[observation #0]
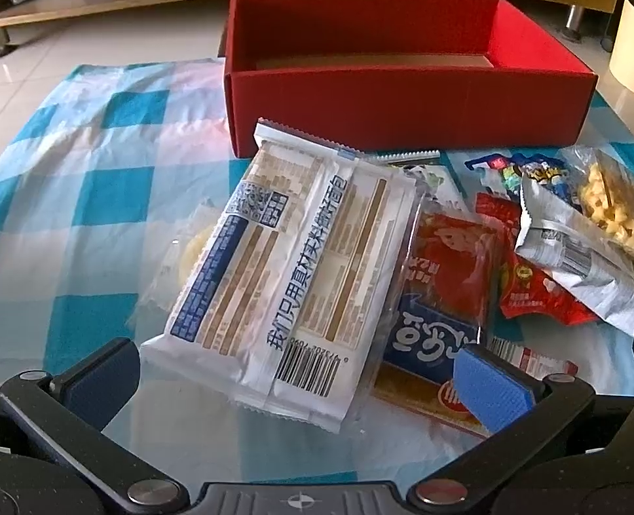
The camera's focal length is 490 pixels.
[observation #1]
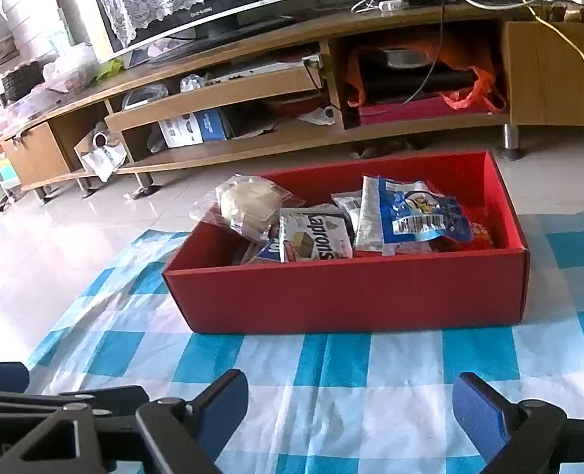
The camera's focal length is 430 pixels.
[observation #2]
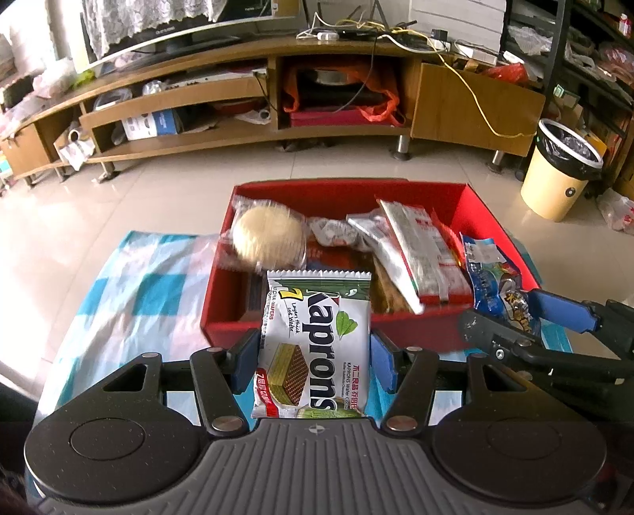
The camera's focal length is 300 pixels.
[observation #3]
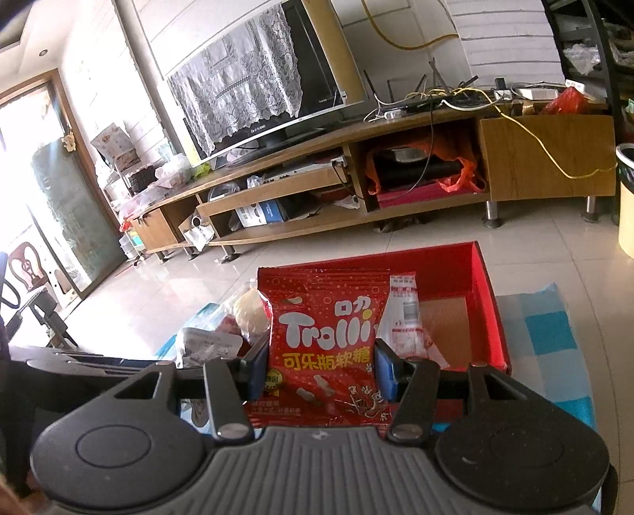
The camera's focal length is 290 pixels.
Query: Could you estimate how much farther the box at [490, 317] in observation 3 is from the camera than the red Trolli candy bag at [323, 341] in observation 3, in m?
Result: 0.082
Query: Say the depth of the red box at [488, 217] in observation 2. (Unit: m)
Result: 0.284
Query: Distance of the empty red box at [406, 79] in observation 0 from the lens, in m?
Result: 0.310
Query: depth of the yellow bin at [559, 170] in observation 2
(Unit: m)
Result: 0.616
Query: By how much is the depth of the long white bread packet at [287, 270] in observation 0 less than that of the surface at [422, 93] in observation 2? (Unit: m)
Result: 0.444
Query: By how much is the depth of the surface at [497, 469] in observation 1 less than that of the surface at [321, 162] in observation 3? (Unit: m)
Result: 0.804
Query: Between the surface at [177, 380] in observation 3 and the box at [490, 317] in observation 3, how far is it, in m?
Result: 0.231
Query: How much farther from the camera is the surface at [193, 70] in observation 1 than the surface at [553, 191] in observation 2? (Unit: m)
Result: 0.374
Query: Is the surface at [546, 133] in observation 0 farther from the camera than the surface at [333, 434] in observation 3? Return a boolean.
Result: True
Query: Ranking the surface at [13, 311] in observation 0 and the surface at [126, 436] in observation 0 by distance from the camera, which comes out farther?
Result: surface at [13, 311] in observation 0
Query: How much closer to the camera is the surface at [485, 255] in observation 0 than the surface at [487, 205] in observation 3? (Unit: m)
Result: 0.524
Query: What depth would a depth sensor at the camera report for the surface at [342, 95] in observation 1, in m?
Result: 0.979
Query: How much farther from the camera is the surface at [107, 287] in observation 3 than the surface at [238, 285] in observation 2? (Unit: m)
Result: 1.759
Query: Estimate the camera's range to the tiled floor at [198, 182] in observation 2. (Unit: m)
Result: 0.857
